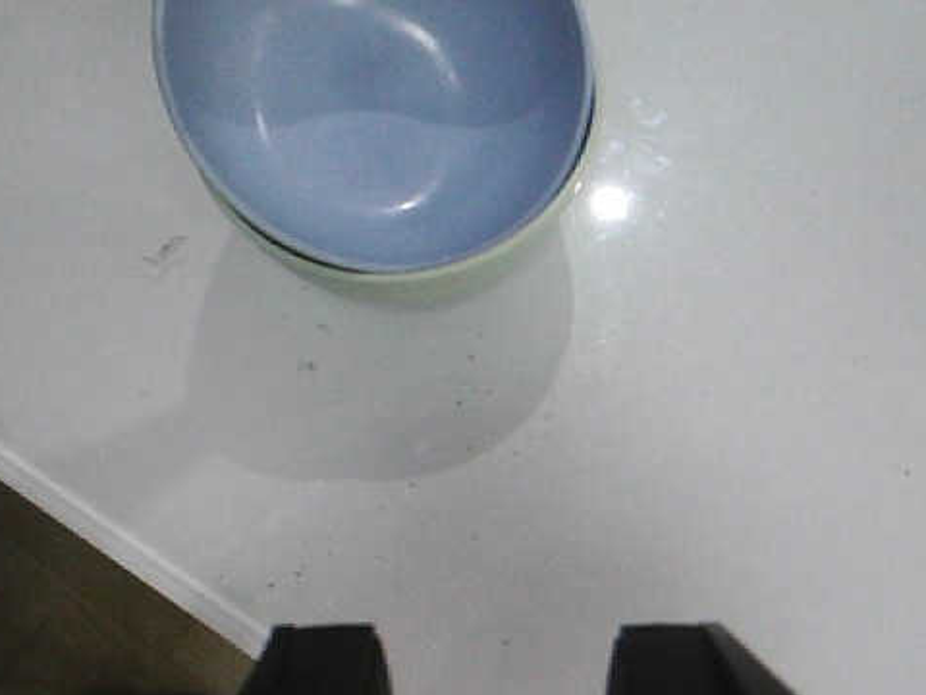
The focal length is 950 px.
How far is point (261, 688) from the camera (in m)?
0.097
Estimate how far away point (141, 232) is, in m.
0.365
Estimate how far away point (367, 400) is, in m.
0.340
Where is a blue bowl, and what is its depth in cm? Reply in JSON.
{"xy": [386, 136], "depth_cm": 35.2}
